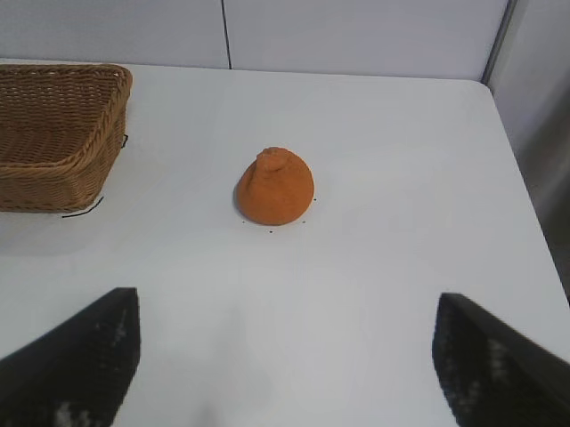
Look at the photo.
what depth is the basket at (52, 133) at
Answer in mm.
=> ~585 millimetres.
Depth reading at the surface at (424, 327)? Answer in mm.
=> ~390 millimetres.
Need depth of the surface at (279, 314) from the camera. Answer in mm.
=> ~401 millimetres.
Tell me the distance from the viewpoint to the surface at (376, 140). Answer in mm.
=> ~581 millimetres.
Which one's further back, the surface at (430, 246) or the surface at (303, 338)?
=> The surface at (430, 246).
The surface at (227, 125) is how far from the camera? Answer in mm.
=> ~610 millimetres.
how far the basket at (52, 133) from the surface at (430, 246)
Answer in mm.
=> ~477 millimetres.
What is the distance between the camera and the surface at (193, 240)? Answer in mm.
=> ~464 millimetres.
